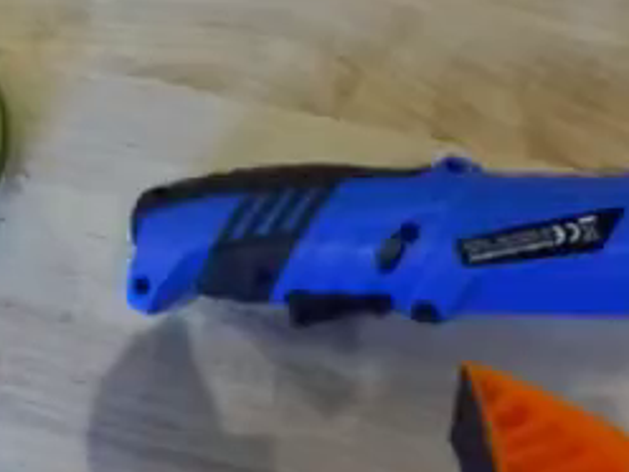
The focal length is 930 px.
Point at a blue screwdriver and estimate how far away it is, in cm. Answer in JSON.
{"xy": [445, 242], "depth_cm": 28.7}
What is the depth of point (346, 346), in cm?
33.2
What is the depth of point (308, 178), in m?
0.303
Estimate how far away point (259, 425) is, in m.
0.334
